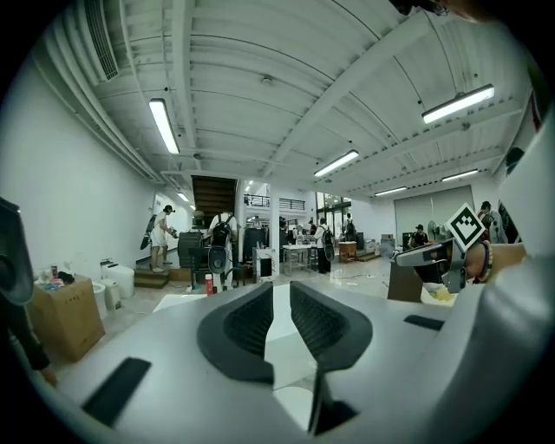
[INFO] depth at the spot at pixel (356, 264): 4.00m
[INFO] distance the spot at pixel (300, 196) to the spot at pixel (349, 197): 2.08m
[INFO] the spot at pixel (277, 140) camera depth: 2.21m
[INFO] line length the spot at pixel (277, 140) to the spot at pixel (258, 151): 0.51m
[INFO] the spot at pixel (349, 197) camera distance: 5.02m
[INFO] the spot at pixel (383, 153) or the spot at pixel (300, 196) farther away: the spot at pixel (300, 196)
